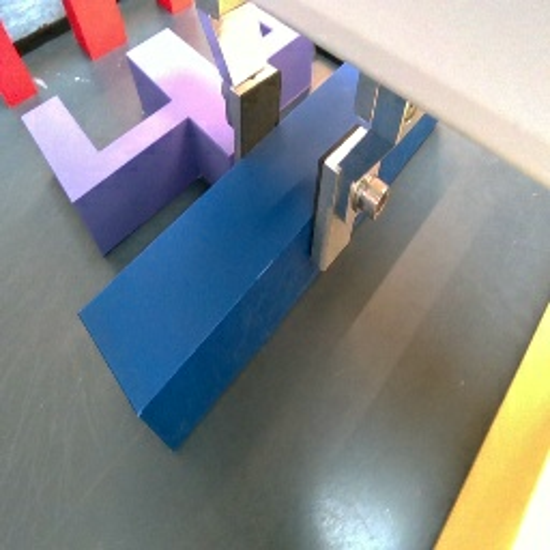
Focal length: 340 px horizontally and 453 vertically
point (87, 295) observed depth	16.2 centimetres
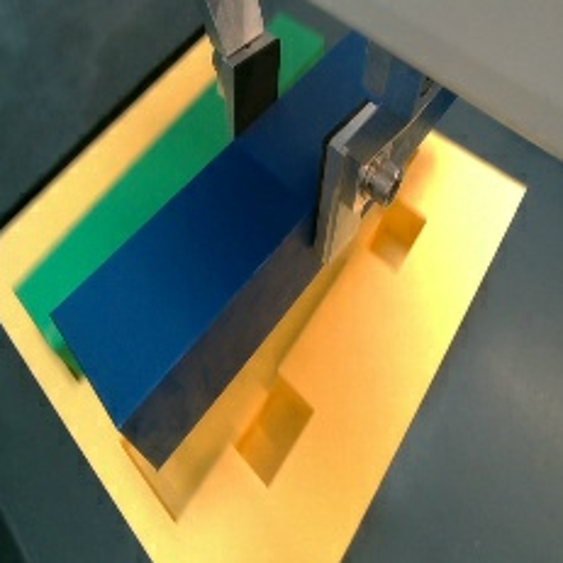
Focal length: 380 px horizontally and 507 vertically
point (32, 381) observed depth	24.3 centimetres
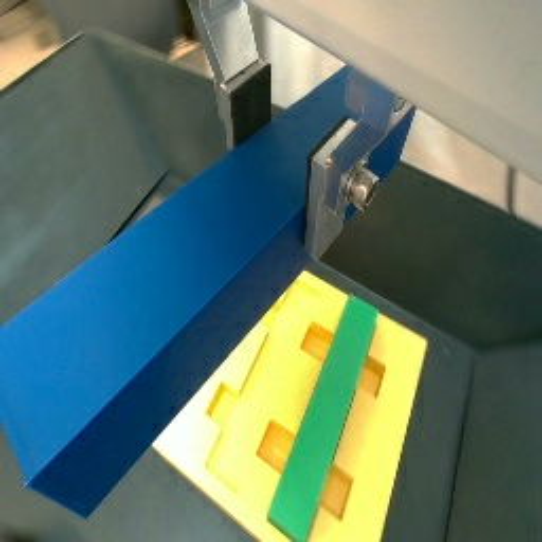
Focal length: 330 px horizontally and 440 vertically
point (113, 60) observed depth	52.9 centimetres
